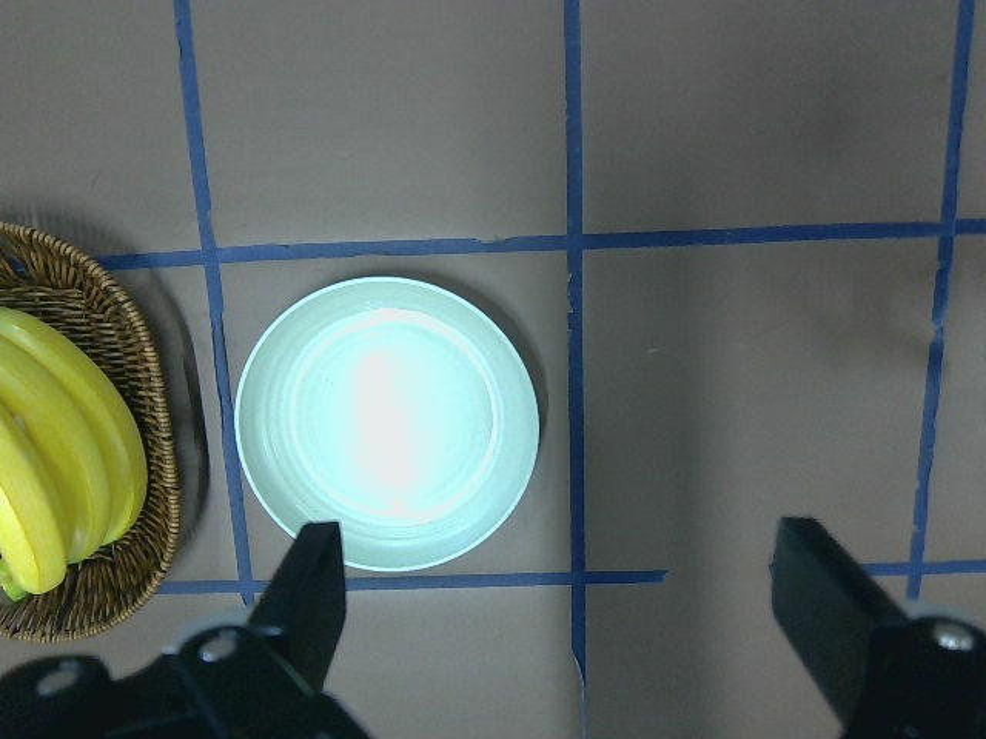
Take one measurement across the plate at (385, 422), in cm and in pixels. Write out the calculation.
Physical size ≈ 19.9 cm
Edge pixels: (252, 348), (522, 496)
Apparent size = √((522 − 252)² + (496 − 348)²) = 308 px
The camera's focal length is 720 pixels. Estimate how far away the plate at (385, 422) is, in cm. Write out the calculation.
Distance = focal length × physical size ÷ apparent size = 720 × 19.9 ÷ 308 = 46.5 cm
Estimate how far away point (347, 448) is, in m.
0.488
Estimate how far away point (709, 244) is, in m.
0.464
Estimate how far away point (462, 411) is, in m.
0.480
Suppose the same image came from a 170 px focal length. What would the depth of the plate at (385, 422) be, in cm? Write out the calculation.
Distance = focal length × physical size ÷ apparent size = 170 × 19.9 ÷ 308 = 11.0 cm
